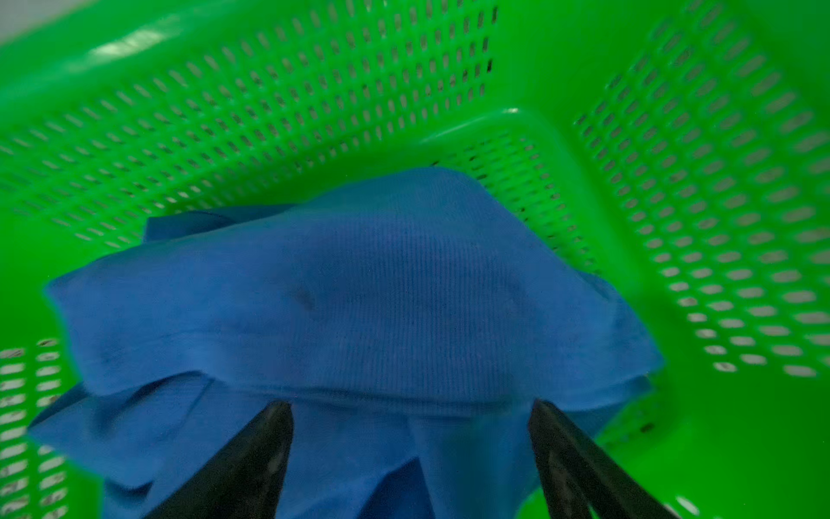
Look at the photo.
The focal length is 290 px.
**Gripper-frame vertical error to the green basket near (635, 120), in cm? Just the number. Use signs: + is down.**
-7.8

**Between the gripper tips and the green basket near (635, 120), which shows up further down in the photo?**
the gripper tips

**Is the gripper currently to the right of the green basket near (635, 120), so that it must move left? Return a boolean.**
false

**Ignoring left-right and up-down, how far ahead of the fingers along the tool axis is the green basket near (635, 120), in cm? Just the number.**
8.5

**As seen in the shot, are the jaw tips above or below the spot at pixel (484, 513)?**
above

